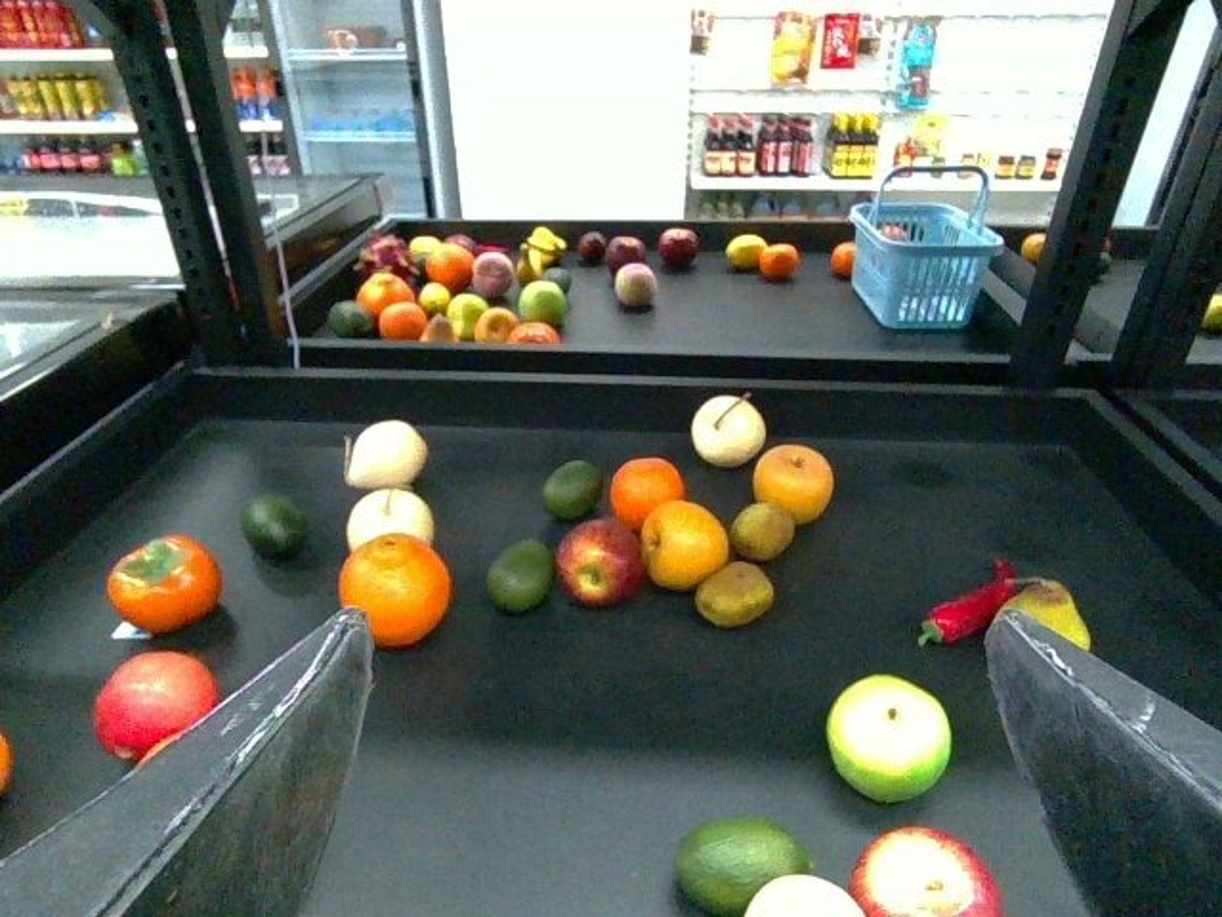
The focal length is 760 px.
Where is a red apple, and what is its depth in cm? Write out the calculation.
Pixel: (602, 562)
Endpoints: (557, 573), (641, 553)
Span in the image = √((641 - 557)² + (573 - 553)²) = 86 px
Real span ≈ 8.0 cm
Distance = focal length · real span / span in the image = 760 · 8.0 / 86 = 70.7 cm
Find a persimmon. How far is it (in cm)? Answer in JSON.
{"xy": [165, 579], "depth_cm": 67.1}
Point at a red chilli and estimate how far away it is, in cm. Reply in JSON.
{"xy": [965, 608], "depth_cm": 67.9}
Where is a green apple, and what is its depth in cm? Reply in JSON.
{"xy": [888, 736], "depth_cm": 52.4}
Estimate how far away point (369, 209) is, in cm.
179.1
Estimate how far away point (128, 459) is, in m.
0.907
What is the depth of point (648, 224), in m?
1.844
